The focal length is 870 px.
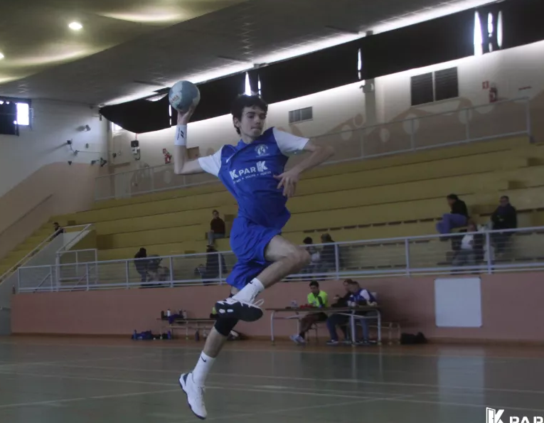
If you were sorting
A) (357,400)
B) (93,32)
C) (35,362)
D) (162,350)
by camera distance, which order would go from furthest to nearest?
(93,32), (162,350), (35,362), (357,400)

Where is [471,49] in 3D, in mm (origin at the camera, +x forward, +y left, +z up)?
(21797, -5035, 4085)

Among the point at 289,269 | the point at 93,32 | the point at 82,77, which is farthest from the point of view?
the point at 82,77

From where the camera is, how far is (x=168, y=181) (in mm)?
28053

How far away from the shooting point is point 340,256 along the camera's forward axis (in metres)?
17.3

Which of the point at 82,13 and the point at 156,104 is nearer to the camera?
the point at 82,13

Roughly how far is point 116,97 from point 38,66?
8226mm

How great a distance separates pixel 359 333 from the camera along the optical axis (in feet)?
53.7

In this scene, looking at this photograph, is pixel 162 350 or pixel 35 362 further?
pixel 162 350

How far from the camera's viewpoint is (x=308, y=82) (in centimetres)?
2547

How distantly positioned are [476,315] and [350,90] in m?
11.7

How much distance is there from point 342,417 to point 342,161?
17.7 metres

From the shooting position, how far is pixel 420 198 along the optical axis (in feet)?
65.1

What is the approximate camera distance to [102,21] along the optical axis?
728 inches

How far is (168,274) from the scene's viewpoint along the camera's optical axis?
21052mm

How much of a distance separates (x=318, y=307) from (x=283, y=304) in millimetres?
2438

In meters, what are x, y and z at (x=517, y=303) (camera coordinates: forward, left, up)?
(14.55, -4.12, -1.54)

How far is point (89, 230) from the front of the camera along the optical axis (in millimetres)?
27683

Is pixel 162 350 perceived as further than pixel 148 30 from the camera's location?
No

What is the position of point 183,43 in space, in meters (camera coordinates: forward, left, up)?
(23.96, 2.44, 4.66)

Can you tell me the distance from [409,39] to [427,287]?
9381mm

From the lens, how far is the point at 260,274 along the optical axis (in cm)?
556
